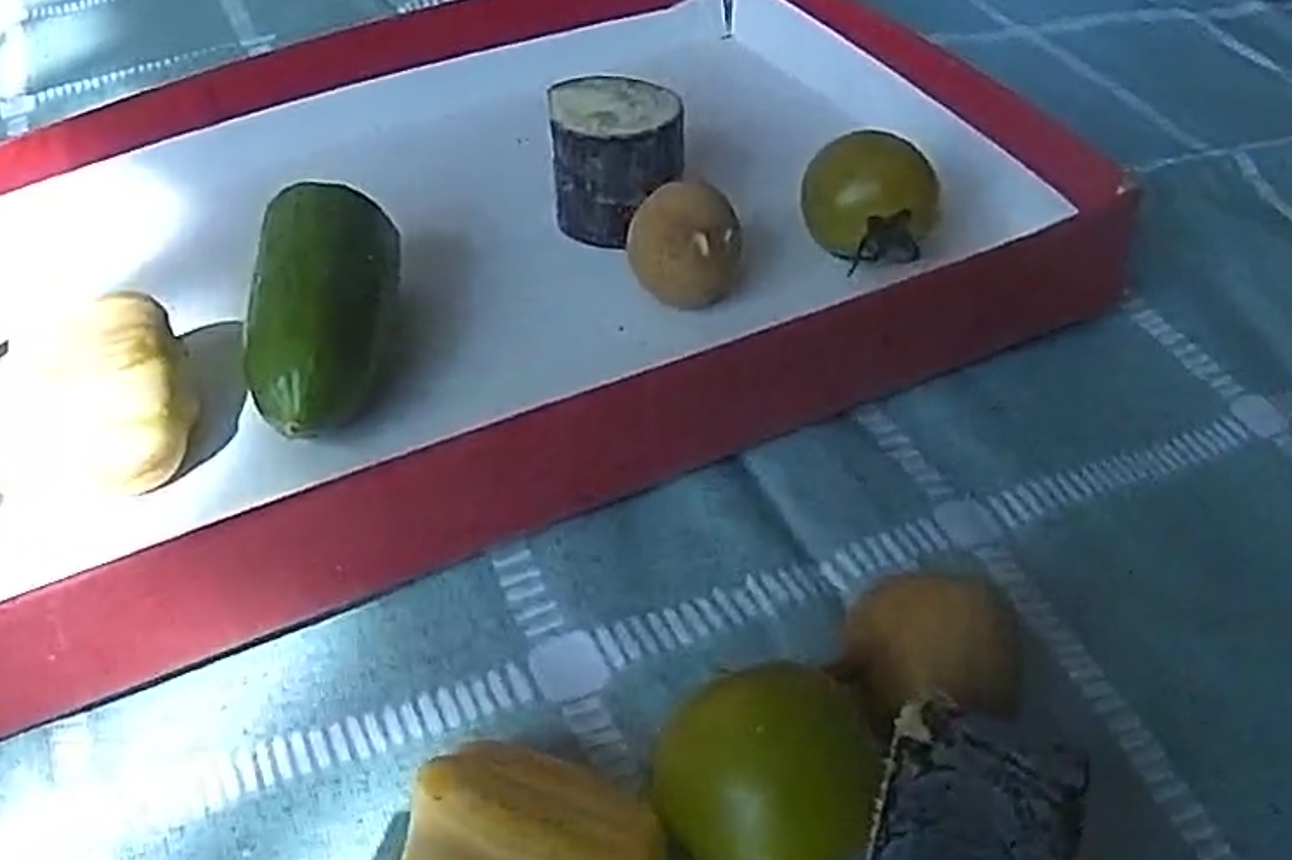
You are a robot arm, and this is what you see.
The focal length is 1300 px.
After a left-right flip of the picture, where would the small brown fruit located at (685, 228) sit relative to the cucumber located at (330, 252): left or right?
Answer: left
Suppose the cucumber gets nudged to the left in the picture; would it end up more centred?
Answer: no
